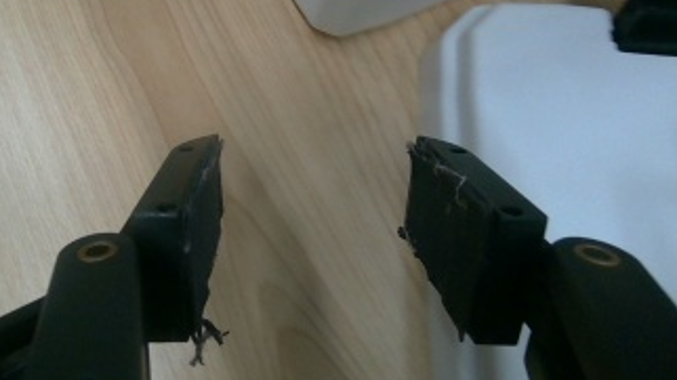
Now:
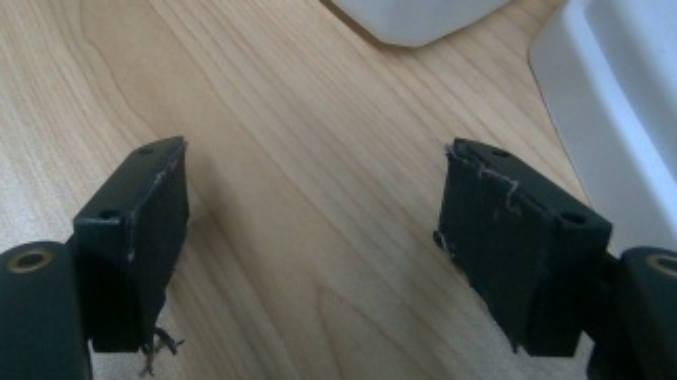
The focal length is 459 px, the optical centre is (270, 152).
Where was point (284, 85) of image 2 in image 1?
[235, 45]
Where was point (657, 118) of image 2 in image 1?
[464, 129]
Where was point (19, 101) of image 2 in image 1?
[30, 22]
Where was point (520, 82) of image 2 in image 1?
[407, 76]
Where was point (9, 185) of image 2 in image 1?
[21, 89]
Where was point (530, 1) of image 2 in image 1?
[441, 9]
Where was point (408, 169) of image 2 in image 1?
[307, 127]
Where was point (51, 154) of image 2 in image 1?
[53, 70]
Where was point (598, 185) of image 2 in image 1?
hidden
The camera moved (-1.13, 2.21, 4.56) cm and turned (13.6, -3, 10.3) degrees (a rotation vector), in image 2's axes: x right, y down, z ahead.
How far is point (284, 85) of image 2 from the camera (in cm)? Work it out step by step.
Match in image 1: (235, 45)
Lens distortion: small
Without the rotation = (235, 45) rotated by (-13.6, 3, -10.3) degrees = (251, 161)
Shift in y = 161 - 85 = 76 px
Pixels from centre = 161 - 152 = 9 px
Depth = (focal length × move down - pixels from centre × move ahead) / shift = (459 × 2.21 - 9 × 4.56) / 76 = (1014.39 - 41.04) / 76 = 973.35 / 76 = 12.8 cm
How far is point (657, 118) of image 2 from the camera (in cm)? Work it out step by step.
Match in image 1: (464, 129)
Lens distortion: small
Without the rotation = (464, 129) rotated by (-13.6, 3, -10.3) degrees = (497, 201)
Shift in x = 497 - 657 = -160 px
Pixels from centre = 497 - 270 = 227 px
Depth = (focal length × move right - pixels from centre × move ahead) / shift = (459 × (-1.13) - 227 × 4.56) / (-160) = (-518.67 - 1035.12) / (-160) = -1553.79 / (-160) = 9.7 cm
